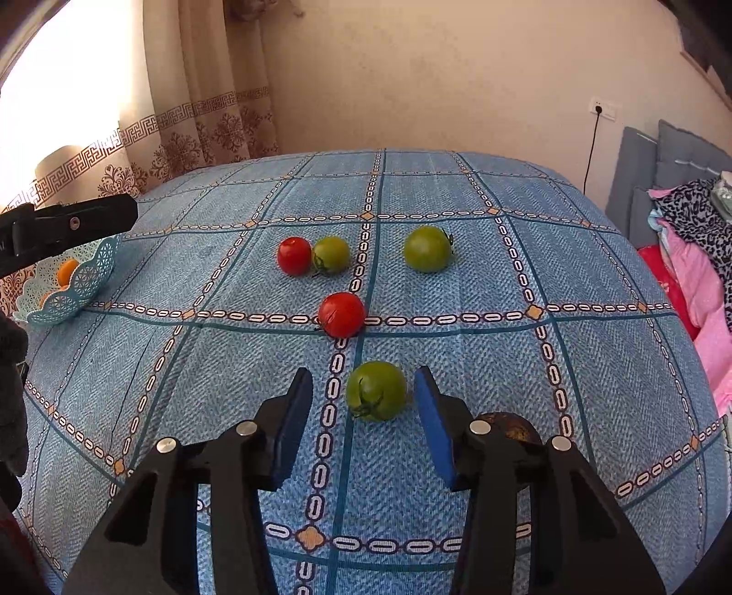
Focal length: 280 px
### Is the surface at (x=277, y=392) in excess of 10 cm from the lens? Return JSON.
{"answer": true}

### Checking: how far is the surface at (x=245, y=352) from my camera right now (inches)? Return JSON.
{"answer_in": 6.6}

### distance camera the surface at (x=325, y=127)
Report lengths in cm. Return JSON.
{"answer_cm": 106.0}

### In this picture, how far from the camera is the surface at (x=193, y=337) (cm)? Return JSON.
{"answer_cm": 17.5}

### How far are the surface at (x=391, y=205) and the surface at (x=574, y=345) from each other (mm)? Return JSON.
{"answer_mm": 216}

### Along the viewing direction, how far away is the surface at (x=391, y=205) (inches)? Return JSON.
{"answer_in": 11.0}

